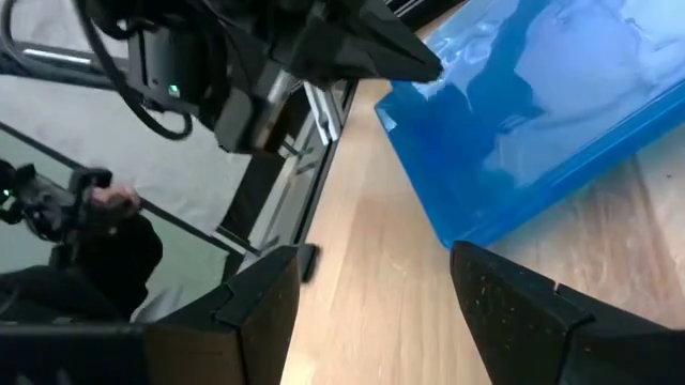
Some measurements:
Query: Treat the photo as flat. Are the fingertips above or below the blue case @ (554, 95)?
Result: Below
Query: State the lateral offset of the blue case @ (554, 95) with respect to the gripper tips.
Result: Right: 80 millimeters
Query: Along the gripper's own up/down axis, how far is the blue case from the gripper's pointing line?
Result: Up: 44 millimeters
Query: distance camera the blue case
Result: Approx. 149 millimeters
